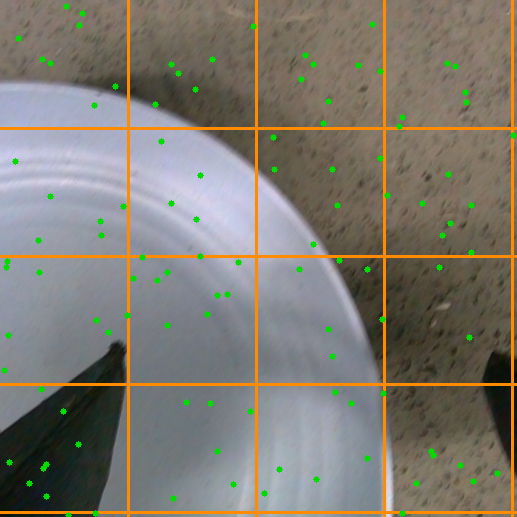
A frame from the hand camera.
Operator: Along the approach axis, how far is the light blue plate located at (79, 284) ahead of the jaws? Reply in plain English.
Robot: Approximately 4.3 cm.
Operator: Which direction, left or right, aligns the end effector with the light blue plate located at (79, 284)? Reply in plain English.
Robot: Left, that's it.
